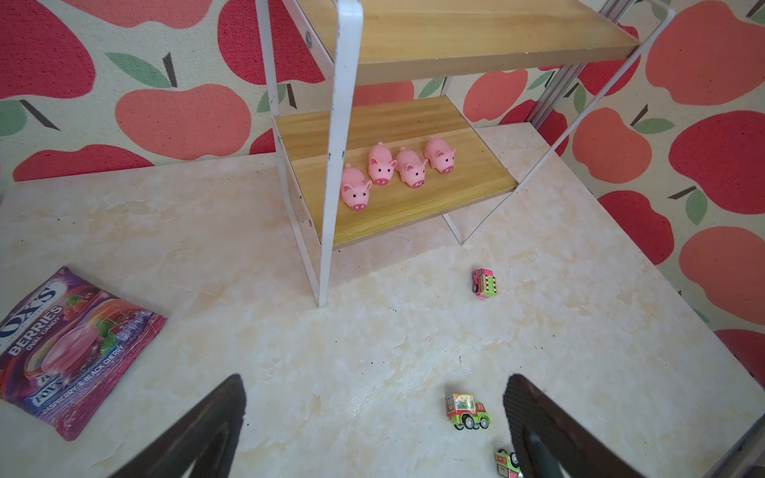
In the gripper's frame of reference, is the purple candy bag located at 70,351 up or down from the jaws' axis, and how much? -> down: 6.1 in
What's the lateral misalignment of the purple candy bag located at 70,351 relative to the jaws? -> left: 13.3 in
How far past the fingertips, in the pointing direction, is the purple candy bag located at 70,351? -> approximately 6.0 in
